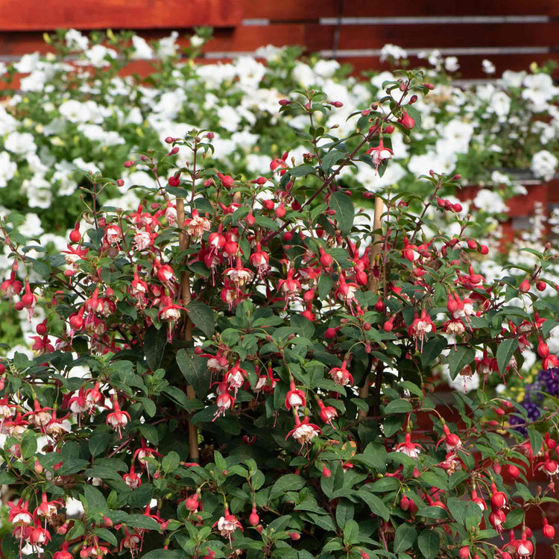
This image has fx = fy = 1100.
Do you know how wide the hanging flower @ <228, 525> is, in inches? around 1.4 inches
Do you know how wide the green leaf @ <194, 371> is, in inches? around 1.5 inches
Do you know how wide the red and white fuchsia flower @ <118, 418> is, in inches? around 1.1 inches
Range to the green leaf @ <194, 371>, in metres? around 1.502 metres
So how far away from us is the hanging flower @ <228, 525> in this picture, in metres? around 1.378 metres
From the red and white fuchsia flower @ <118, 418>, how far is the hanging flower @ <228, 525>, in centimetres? around 19.4 centimetres
